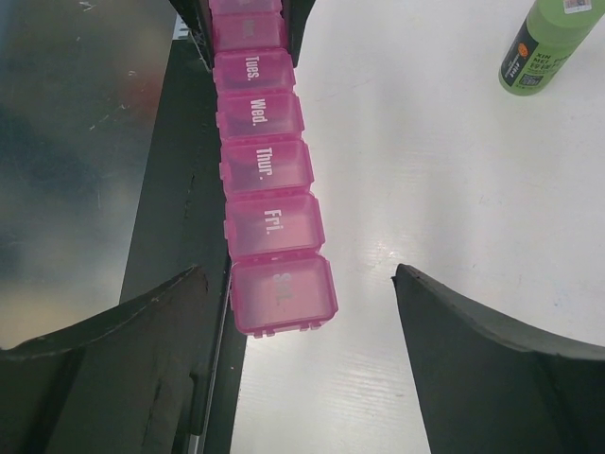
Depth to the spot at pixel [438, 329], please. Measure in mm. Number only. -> 104
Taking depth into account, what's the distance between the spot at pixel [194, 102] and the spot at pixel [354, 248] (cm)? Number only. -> 26.9
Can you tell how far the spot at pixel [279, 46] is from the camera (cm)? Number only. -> 19.7
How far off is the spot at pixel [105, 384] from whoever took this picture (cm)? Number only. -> 7.4
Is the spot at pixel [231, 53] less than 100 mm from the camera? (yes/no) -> no
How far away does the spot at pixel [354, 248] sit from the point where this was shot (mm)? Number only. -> 395
